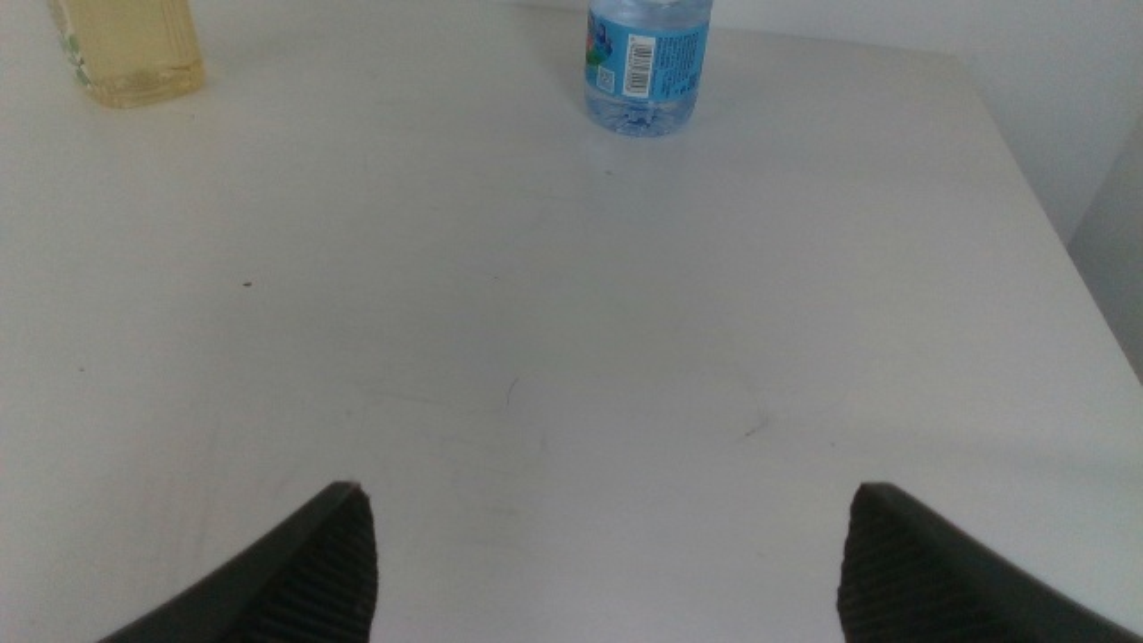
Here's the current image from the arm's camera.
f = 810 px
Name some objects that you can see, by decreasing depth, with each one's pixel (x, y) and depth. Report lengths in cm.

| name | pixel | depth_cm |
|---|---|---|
| clear plastic water bottle | [643, 58] | 43.8 |
| yellow liquid bottle | [124, 52] | 42.9 |

